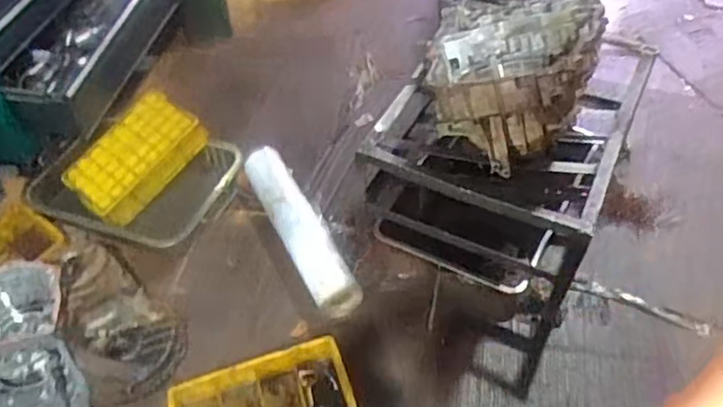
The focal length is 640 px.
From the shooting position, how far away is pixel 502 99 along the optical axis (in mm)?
1038

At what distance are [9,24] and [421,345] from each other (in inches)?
58.28

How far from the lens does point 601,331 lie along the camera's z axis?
1400mm

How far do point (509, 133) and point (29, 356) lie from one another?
1090 millimetres

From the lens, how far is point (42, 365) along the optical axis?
1372 millimetres

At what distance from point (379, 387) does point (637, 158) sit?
2.930 ft

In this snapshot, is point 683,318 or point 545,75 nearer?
point 545,75

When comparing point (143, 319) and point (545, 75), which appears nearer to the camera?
point (545, 75)

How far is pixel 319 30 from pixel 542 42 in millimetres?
938

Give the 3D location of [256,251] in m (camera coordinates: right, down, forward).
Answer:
(-0.253, 0.115, 1.550)

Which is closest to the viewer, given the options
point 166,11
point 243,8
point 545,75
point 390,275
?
point 545,75

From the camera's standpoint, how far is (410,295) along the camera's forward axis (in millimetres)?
1476

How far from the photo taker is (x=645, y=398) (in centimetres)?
131.2

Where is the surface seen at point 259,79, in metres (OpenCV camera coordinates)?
(-0.321, -0.389, 1.999)

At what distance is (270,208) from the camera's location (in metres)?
1.61

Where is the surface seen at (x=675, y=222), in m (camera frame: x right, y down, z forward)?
(0.770, 0.047, 1.555)

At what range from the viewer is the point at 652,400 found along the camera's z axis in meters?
1.31

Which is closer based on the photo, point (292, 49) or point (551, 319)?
point (551, 319)

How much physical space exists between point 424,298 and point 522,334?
0.23 meters

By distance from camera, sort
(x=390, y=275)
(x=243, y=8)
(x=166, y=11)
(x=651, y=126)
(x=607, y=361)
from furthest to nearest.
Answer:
(x=243, y=8) > (x=166, y=11) > (x=651, y=126) > (x=390, y=275) > (x=607, y=361)

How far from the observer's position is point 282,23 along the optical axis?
2033 millimetres

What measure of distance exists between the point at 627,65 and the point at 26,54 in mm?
1717

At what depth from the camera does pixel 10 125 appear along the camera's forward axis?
1796 mm
